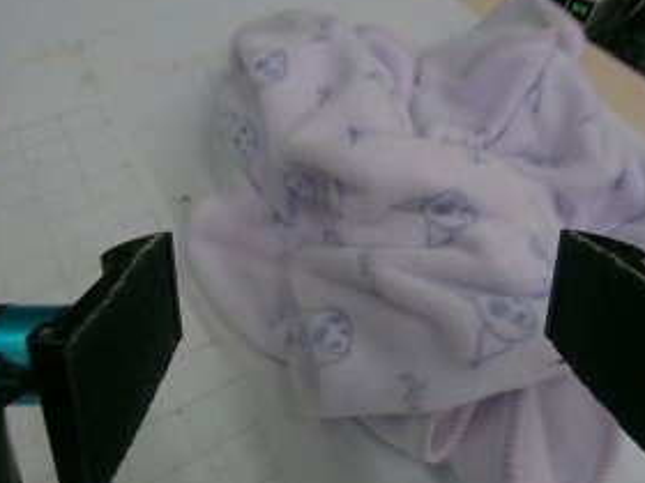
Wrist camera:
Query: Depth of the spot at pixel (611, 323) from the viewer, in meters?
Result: 0.084 m
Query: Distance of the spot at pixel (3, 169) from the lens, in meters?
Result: 0.260 m
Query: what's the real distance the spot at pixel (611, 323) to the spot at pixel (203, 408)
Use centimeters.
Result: 14.4 cm
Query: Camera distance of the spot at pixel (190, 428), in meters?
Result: 0.179 m
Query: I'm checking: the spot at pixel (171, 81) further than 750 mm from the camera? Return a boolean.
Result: False
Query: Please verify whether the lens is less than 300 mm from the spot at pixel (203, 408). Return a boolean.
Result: True
